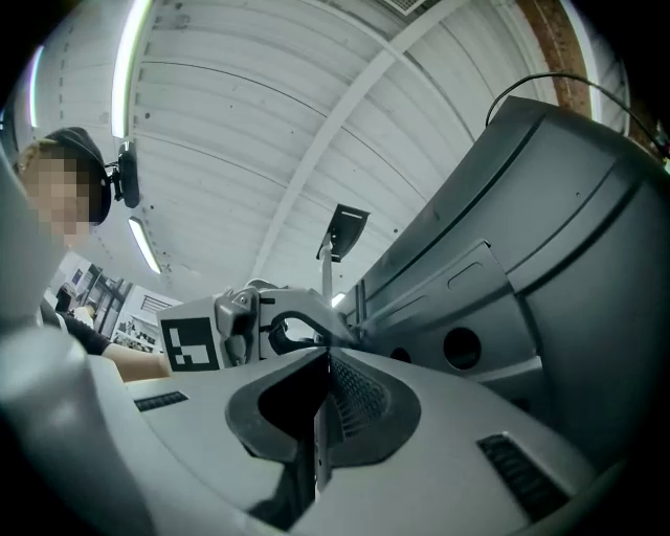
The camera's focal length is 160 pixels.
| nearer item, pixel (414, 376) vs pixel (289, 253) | Pixel (414, 376). |
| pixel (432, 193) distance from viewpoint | 4.9 ft. |
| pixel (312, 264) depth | 7.7 ft. |
